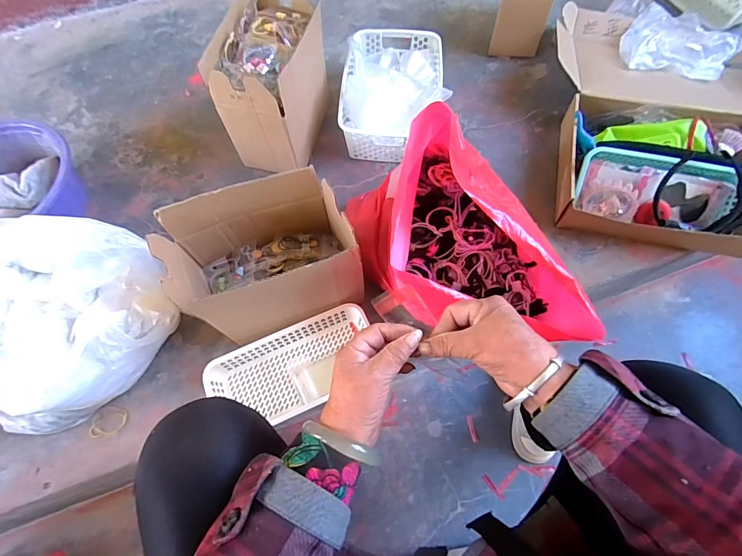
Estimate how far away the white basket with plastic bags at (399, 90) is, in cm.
79.8
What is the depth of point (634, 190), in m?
0.629
